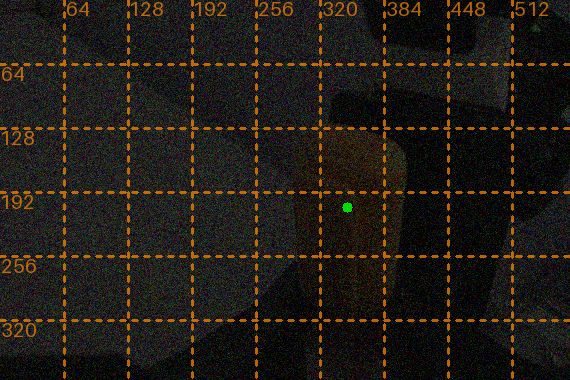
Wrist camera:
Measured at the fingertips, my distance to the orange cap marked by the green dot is 5 cm.
